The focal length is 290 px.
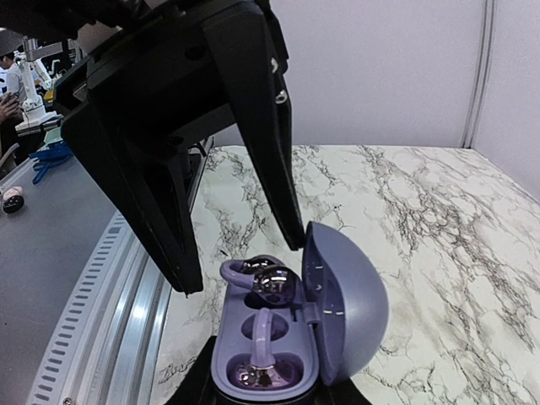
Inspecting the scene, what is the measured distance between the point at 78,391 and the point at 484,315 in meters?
0.419

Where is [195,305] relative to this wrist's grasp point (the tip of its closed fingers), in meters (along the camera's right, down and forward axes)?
(-0.070, 0.055, 0.187)

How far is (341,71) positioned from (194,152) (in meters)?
0.385

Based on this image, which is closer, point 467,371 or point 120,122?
point 120,122

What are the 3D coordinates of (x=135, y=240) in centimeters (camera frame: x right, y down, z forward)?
(-17.4, 5.4, 36.9)

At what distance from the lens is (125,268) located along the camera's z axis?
324mm

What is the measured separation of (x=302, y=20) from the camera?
554 mm

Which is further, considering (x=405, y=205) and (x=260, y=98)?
(x=405, y=205)

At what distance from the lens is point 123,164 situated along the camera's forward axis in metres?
0.091

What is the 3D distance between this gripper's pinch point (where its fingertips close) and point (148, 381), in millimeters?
183

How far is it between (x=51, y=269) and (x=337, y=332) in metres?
0.397

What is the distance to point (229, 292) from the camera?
0.308 ft

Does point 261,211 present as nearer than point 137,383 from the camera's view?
No

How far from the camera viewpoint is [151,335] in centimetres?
24.8

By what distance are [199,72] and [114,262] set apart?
11.96 inches

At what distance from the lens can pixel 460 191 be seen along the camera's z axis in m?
0.466

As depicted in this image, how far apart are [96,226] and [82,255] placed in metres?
0.065

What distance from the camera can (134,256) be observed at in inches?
13.44

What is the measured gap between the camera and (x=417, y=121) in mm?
693

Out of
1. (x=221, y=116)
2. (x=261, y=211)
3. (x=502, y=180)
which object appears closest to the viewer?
(x=221, y=116)

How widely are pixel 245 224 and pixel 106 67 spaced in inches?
12.63

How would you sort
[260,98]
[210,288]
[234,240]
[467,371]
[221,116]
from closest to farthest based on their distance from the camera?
[260,98]
[221,116]
[467,371]
[210,288]
[234,240]

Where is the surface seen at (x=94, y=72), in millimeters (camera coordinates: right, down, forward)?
(-64, -48, 90)

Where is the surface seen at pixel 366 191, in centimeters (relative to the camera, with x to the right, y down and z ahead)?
(17.4, -1.4, 46.8)

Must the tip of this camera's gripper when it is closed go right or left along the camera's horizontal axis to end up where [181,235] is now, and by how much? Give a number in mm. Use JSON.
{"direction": "left", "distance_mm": 33}

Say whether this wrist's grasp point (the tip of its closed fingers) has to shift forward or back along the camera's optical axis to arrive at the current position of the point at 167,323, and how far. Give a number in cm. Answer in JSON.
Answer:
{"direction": "forward", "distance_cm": 16.5}

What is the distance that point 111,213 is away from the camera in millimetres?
424
